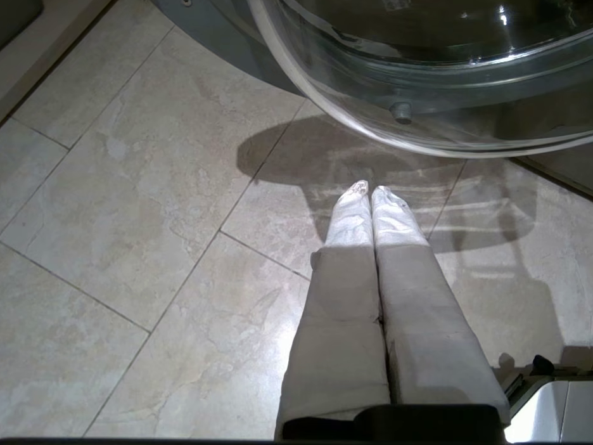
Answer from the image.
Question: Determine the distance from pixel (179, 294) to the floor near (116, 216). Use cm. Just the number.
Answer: 19.6

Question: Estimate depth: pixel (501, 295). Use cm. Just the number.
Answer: 69.2

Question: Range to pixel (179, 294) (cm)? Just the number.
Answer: 73.3

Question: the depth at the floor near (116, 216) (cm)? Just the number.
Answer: 78.9

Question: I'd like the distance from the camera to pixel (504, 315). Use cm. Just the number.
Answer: 68.1

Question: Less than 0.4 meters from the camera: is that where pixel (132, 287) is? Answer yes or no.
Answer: No.

